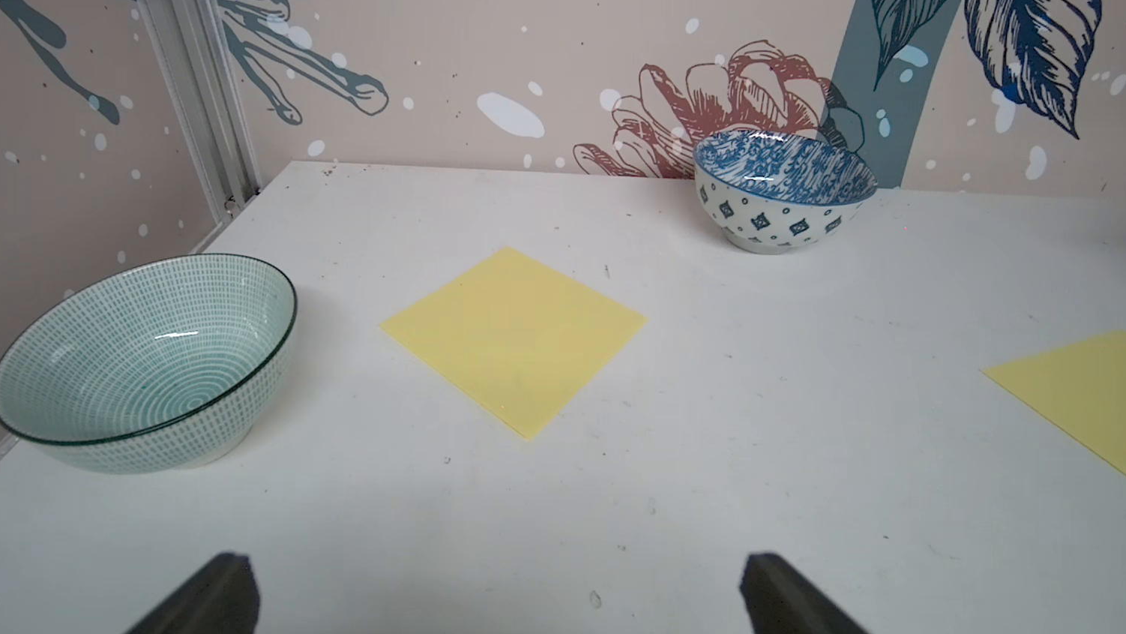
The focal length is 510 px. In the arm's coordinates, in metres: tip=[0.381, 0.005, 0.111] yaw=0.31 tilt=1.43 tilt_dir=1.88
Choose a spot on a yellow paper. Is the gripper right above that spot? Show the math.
Yellow paper: at (513, 331)
Where the gripper would land: below the picture
Offset right in the picture ≈ 0.007 m
Offset up in the picture ≈ 0.187 m
Picture right, in the arm's axes = (cos(yaw), sin(yaw)) = (cos(0.31), sin(0.31)) = (0.952, 0.305)
Picture up, in the arm's axes = (-sin(yaw), cos(yaw)) = (-0.305, 0.952)
Move = offset right × picture right + offset up × picture up = 0.007 × (0.952, 0.305) + 0.187 × (-0.305, 0.952) = (-0.050, 0.180) m
New position = tip + move = (0.381, 0.005) + (-0.050, 0.180) = (0.331, 0.185) m
Distance to move = √((-0.050)² + 0.180²) = 0.187 m
Lined up (within 0.02 m)? 0.187 ≥ 0.02, so no
